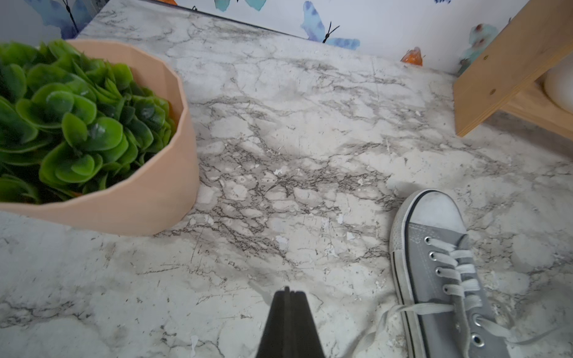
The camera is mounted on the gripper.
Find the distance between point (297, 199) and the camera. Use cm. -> 26.9
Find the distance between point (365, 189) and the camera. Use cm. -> 29.2
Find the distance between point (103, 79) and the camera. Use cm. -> 15.4
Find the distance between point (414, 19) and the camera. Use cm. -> 41.9
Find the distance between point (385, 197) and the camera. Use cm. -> 29.1
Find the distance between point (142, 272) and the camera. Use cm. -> 20.8
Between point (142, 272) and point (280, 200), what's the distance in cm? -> 16.2
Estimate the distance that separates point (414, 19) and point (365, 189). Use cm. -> 36.6
